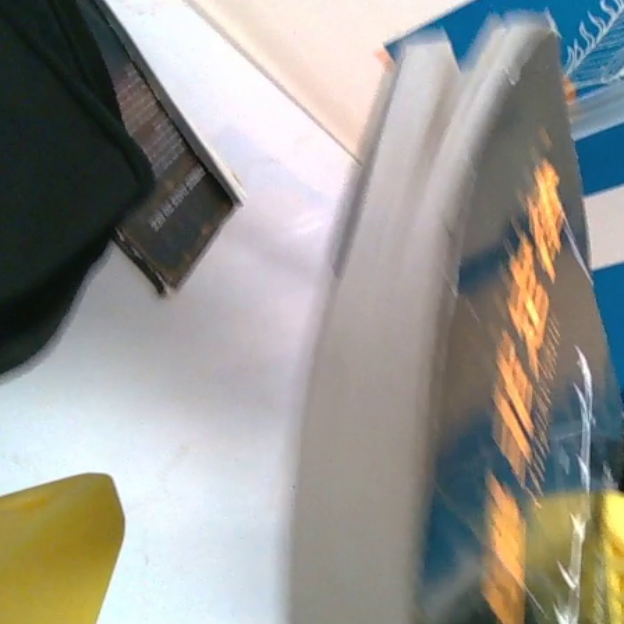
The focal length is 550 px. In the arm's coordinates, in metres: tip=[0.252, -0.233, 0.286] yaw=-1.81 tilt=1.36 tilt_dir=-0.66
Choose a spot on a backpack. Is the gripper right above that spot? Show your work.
Backpack: at (6, 172)
Where the gripper would land: (378, 496)
Offset right in the image: about -0.031 m
Offset up in the image: about 0.135 m
Image right, in the arm's axes = (cos(yaw), sin(yaw)) = (cos(-1.81), sin(-1.81)) = (-0.237, -0.972)
Image up, in the arm's axes = (-sin(yaw), cos(yaw)) = (0.972, -0.237)
Move = offset right * image right + offset up * image up = -0.031 * (-0.237, -0.972) + 0.135 * (0.972, -0.237) = (0.139, -0.002) m
New position = tip + move = (0.252, -0.233) + (0.139, -0.002) = (0.391, -0.235) m
Distance to move = sqrt(0.139^2 + (-0.002)^2) = 0.139 m
Lined up (within 0.02 m)? 0.139 >= 0.02, so no
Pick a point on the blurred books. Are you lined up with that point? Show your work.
Blurred books: at (479, 382)
Where the gripper would land: (378, 496)
Offset right in the image: about 0.004 m
Offset up in the image: about 0.019 m
Image right, in the arm's axes = (cos(yaw), sin(yaw)) = (cos(-1.81), sin(-1.81)) = (-0.237, -0.972)
Image up, in the arm's axes = (-sin(yaw), cos(yaw)) = (0.972, -0.237)
Move = offset right * image right + offset up * image up = 0.004 * (-0.237, -0.972) + 0.019 * (0.972, -0.237) = (0.018, -0.008) m
New position = tip + move = (0.252, -0.233) + (0.018, -0.008) = (0.270, -0.241) m
Distance to move = sqrt(0.018^2 + (-0.008)^2) = 0.01970 m
Lined up (within 0.02 m)? 0.01970 < 0.02, so yes
